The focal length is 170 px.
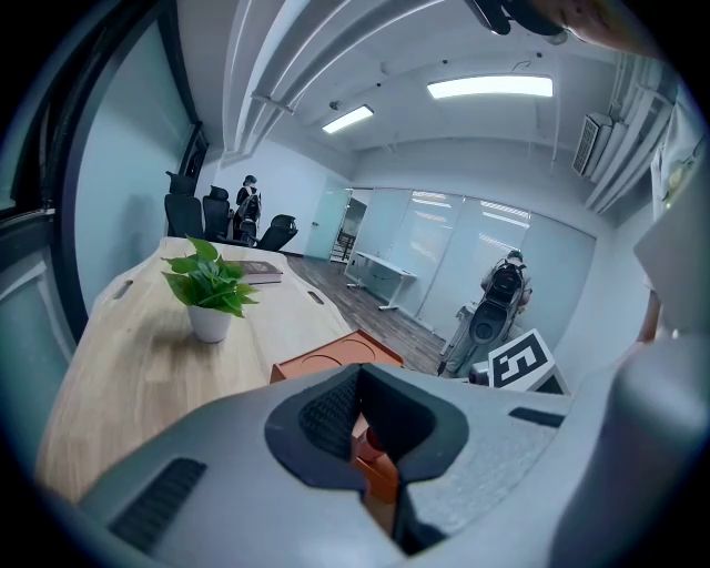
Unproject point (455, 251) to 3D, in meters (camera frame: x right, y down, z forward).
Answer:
(1.644, -0.535, 2.555)

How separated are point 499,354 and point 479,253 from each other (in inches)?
111.41

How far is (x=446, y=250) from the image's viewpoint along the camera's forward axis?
2663mm

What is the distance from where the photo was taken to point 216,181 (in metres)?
2.525

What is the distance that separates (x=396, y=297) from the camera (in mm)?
3268

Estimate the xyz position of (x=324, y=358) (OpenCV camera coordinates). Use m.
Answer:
(-0.061, 0.141, 0.294)

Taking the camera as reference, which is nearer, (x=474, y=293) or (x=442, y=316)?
(x=474, y=293)

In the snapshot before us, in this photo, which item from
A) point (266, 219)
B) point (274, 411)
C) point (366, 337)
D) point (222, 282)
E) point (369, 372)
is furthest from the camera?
point (266, 219)

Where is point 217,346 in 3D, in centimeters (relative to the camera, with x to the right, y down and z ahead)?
(-29.3, 13.4, 28.2)

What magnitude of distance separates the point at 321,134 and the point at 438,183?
10.278ft

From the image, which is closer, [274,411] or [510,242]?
[274,411]

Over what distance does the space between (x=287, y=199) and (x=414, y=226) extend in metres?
2.955

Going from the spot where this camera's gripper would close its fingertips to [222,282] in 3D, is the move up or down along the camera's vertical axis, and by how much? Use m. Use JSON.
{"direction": "up", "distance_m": 0.055}

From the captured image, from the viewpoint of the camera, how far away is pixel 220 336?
0.958 ft

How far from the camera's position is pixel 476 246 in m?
2.316

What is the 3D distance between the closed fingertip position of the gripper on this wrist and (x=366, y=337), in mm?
305

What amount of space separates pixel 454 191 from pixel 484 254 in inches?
49.65

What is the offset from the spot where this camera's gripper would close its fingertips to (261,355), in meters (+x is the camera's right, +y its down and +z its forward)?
(-0.214, 0.103, 0.206)

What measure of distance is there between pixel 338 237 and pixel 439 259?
111.69 inches

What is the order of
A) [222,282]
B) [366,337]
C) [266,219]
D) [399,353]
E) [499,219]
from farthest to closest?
[266,219]
[499,219]
[399,353]
[366,337]
[222,282]

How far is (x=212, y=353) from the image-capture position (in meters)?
0.261

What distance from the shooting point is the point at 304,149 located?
3340 mm

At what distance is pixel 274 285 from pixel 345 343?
0.453 metres

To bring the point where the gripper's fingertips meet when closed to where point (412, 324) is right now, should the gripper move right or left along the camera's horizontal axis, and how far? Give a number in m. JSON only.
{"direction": "right", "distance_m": 0.953}

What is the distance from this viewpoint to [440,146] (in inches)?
103.55

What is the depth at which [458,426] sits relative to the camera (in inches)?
1.62

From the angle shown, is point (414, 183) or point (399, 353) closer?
point (399, 353)
